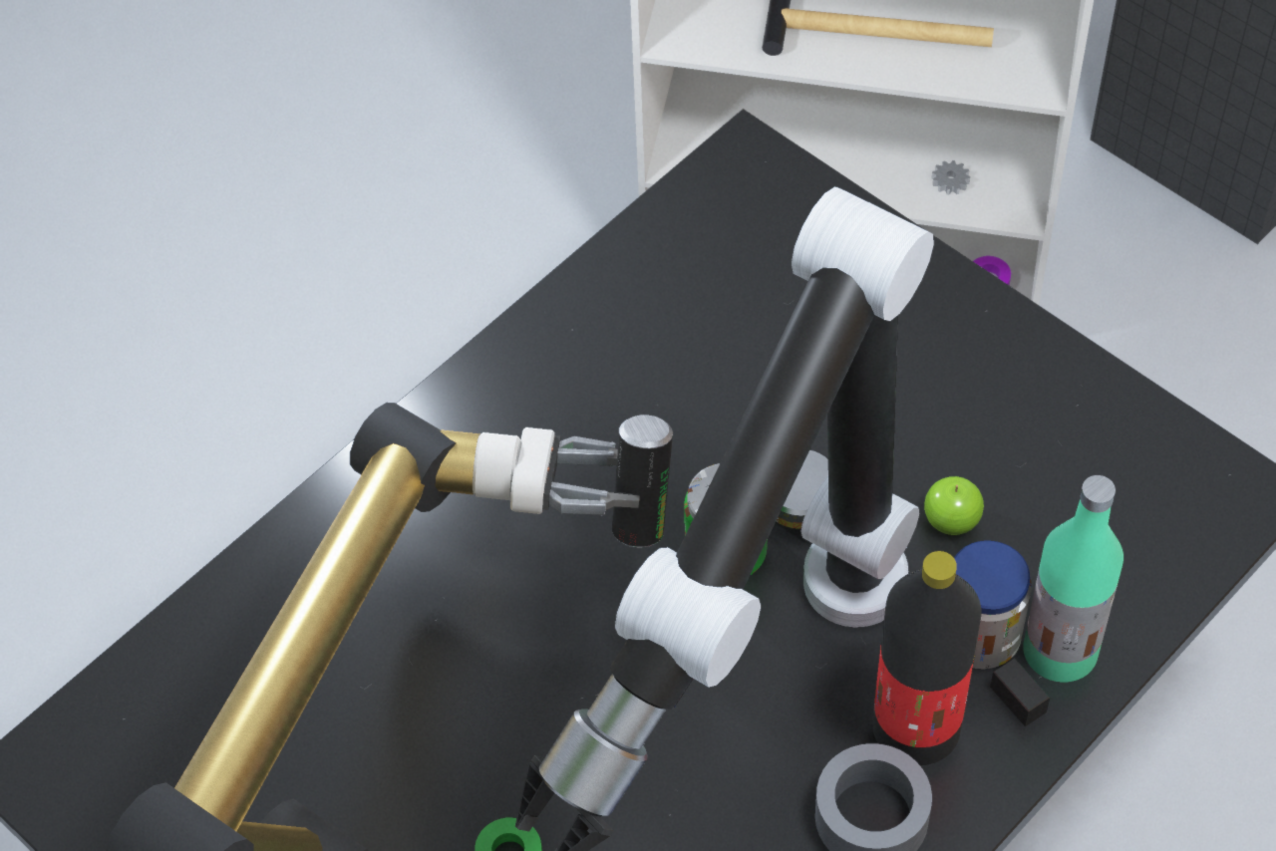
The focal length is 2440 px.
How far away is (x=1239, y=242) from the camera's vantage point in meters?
3.579

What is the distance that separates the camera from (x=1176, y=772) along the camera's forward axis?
122.08 inches

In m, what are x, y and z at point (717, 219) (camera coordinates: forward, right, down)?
(2.809, 0.091, -0.237)

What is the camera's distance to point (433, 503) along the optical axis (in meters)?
2.453

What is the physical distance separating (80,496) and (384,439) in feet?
3.597

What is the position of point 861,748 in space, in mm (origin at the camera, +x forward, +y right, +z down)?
(2370, 218, 315)

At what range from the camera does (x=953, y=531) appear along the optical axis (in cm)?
253.2

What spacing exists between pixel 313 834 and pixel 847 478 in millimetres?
593

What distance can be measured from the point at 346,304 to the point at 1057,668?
1466 millimetres

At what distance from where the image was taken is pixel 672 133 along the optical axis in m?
3.386

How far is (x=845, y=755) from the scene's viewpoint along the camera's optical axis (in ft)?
7.763

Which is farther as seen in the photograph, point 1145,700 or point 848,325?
point 1145,700

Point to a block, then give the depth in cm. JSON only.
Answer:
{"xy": [1020, 692], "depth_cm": 241.6}

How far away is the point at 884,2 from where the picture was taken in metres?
3.172

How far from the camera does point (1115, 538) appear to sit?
7.565 ft

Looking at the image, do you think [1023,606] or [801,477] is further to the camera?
[801,477]

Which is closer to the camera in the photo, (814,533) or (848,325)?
(848,325)

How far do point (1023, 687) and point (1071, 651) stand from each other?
2.35 inches

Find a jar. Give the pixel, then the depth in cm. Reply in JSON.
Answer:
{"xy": [997, 597], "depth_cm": 237.5}
